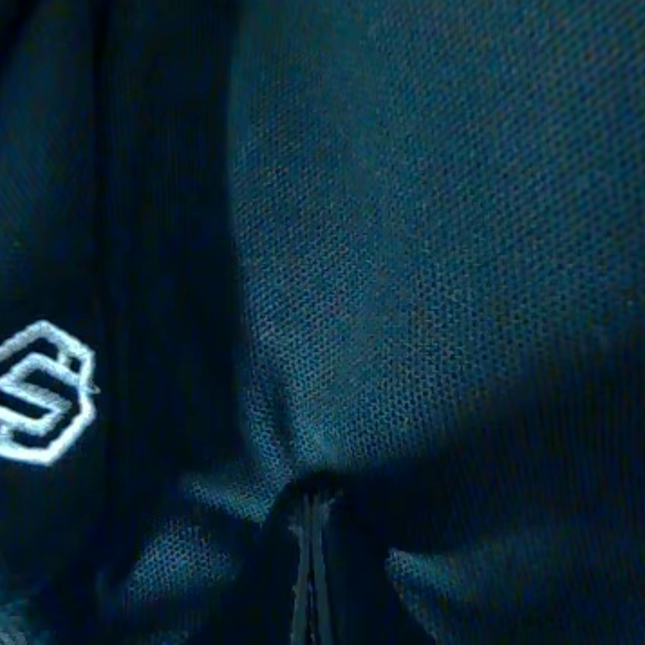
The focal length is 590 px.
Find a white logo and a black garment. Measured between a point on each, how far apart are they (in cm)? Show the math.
White logo: at (31, 374), depth ≈ 9.3 cm
Black garment: at (452, 244), depth ≈ 8.2 cm
Difference across the image ≈ 6.7 cm
Depth difference = 9.3 − 8.2 = 1.1 cm
Straight-line distance = √(difference across the image² + depth difference²) = √(6.7² + 1.1²) = 6.8 cm
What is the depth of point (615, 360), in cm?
7.7
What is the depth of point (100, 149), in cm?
10.2
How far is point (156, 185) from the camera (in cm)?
10.1
